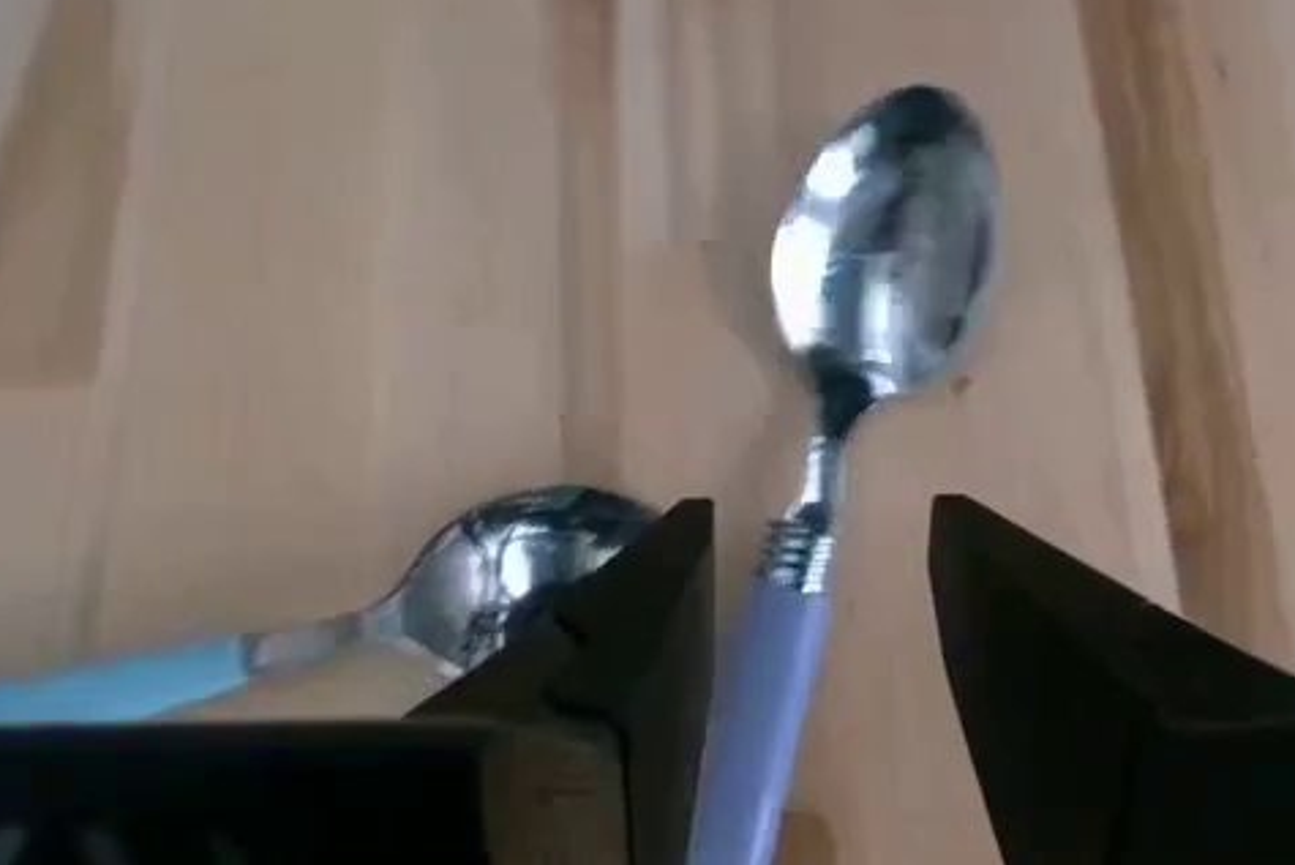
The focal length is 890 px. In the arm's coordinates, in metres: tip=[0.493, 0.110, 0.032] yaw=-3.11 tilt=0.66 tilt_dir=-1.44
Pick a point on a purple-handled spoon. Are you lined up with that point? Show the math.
Purple-handled spoon: pixel (794, 547)
Where the gripper would land if it went straight down: (826, 563)
Error right in the image: about -0.005 m
Error up in the image: about 0.002 m
Image right, in the arm's axes = (cos(yaw), sin(yaw)) = (cos(-3.11), sin(-3.11)) = (-1.000, -0.032)
Image up, in the arm's axes = (-sin(yaw), cos(yaw)) = (0.032, -1.000)
Move = error right * image right + error up * image up = -0.005 * (-1.000, -0.032) + 0.002 * (0.032, -1.000) = (0.005, -0.002) m
New position = tip + move = (0.493, 0.110) + (0.005, -0.002) = (0.498, 0.108) m
Length of the move = sqrt(0.005^2 + (-0.002)^2) = 0.005 m
Lined up (within 0.02 m)? 0.005 < 0.02, so yes
